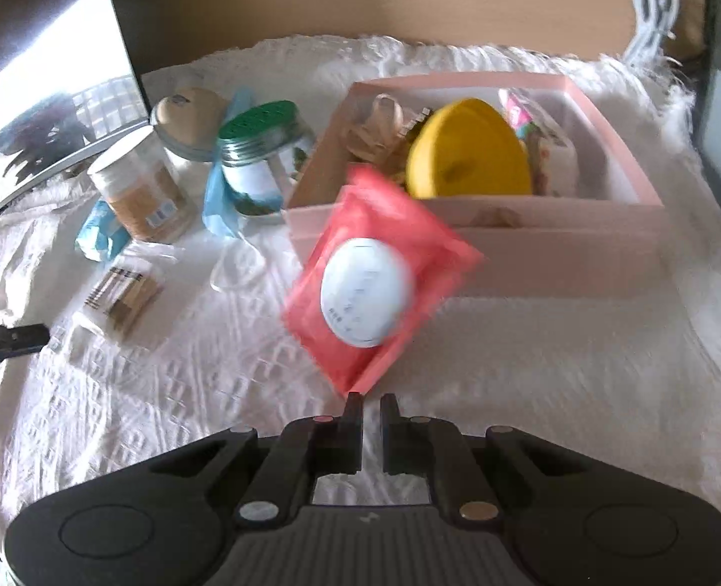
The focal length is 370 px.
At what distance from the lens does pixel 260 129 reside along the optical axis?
0.236 meters

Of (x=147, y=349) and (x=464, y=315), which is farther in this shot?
(x=147, y=349)

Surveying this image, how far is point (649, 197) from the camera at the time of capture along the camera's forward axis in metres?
0.141

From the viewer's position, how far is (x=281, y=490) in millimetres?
59

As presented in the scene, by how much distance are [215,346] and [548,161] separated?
23.7 centimetres

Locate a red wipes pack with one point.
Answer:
[364, 281]

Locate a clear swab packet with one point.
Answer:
(124,296)

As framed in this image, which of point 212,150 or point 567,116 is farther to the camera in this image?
point 212,150

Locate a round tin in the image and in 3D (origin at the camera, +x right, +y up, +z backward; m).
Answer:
(189, 116), at (-0.160, 0.167, -0.295)

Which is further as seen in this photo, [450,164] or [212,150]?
[212,150]

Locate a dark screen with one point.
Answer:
(49, 101)

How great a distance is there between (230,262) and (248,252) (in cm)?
1.6

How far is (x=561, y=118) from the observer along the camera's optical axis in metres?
0.259

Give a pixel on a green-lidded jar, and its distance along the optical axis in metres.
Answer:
[259, 151], 0.240 metres

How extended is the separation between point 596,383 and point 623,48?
33.0 cm

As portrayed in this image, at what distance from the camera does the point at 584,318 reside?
17.6cm

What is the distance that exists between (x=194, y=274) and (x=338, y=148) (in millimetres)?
146

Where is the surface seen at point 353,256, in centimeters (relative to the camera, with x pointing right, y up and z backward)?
(-0.3, 1.3, -13.6)

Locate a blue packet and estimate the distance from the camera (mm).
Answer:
(99, 231), 308 mm

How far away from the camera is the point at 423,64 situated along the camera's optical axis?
313mm

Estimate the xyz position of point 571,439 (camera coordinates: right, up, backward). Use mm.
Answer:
(95, -65, -138)

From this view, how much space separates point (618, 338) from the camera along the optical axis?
0.163 metres

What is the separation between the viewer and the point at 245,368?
0.204 m
